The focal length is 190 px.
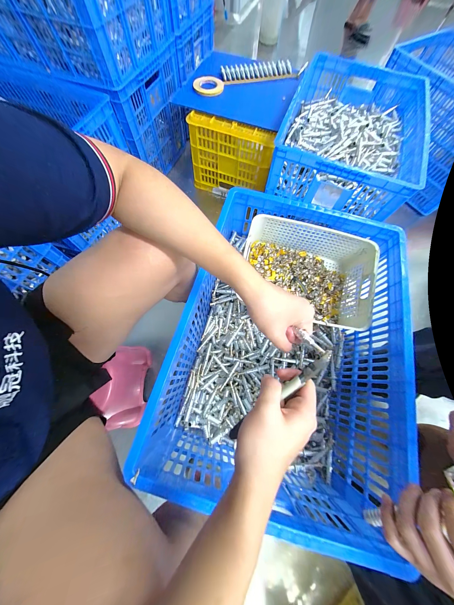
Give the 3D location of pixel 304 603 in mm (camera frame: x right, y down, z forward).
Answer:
(217, 849, 550)

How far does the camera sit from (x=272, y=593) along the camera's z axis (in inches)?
22.03

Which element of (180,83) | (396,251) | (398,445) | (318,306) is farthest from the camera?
(180,83)

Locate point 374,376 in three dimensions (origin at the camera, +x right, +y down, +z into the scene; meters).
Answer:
(0.338, 0.170, 0.447)

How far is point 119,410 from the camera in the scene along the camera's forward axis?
1.880 ft

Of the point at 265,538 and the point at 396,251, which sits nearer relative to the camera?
the point at 396,251

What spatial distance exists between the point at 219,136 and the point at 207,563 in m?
1.121

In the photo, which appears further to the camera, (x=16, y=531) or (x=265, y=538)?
(x=265, y=538)

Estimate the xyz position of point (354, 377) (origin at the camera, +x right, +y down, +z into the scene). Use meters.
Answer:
(0.329, 0.195, 0.503)

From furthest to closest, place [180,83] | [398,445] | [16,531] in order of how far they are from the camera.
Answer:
1. [180,83]
2. [398,445]
3. [16,531]

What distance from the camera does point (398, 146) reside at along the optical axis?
75.1cm

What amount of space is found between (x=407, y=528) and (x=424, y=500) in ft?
0.109

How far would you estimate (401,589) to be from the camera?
333 millimetres

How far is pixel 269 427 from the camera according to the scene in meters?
0.200

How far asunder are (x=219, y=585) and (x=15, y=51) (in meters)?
1.409

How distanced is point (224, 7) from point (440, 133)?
1894 millimetres

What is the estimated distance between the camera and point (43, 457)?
0.305 meters

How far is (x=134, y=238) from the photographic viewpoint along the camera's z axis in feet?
0.974

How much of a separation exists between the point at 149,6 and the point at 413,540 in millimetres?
1454

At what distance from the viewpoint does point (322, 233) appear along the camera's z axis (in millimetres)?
550

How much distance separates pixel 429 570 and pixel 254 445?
0.683 feet

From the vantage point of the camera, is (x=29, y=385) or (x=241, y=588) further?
(x=29, y=385)

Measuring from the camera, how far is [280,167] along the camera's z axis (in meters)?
0.663
